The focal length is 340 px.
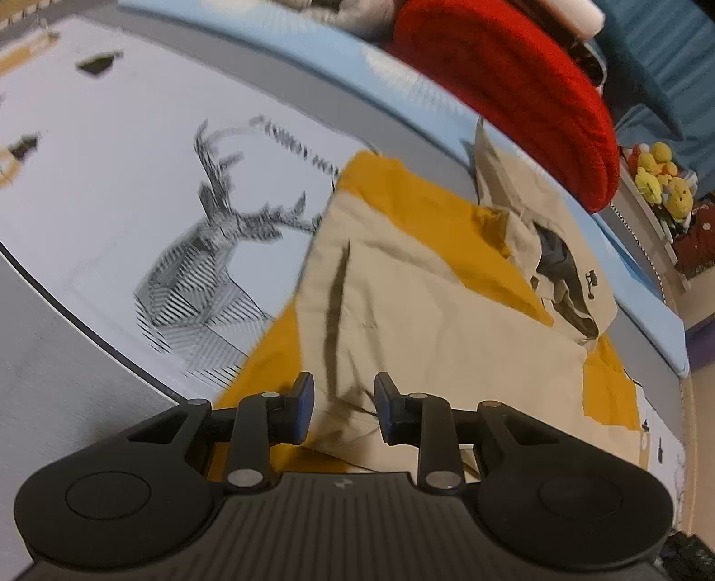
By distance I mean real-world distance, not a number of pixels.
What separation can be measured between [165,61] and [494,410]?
1.567 ft

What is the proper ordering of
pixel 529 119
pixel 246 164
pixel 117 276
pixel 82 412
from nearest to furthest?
pixel 82 412, pixel 117 276, pixel 246 164, pixel 529 119

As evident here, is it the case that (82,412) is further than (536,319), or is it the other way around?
(536,319)

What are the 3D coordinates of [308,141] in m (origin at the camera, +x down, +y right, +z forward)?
(-0.159, -0.052, 0.332)

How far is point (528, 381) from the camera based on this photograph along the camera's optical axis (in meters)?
0.271

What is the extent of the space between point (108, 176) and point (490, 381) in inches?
14.05

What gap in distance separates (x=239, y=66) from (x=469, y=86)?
40.4 centimetres

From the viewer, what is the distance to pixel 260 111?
1.060 feet

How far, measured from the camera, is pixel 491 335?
0.880 feet

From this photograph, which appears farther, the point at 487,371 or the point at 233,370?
the point at 487,371

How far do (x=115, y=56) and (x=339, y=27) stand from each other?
0.360 m

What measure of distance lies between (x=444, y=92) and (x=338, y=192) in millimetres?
374

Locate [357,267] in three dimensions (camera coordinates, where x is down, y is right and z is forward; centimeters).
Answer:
(-1.6, 0.0, 23.2)

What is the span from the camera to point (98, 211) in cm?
19.6

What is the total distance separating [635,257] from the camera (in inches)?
32.97

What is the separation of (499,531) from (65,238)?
282 millimetres

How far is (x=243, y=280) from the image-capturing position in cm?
23.1

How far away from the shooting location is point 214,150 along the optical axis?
0.271 metres

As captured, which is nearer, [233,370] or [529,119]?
[233,370]

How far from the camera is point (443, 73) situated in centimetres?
51.4

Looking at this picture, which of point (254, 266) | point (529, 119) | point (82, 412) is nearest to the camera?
point (82, 412)

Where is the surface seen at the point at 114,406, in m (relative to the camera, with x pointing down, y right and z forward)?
(0.068, -0.144, 0.153)

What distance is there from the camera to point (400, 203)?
282 mm
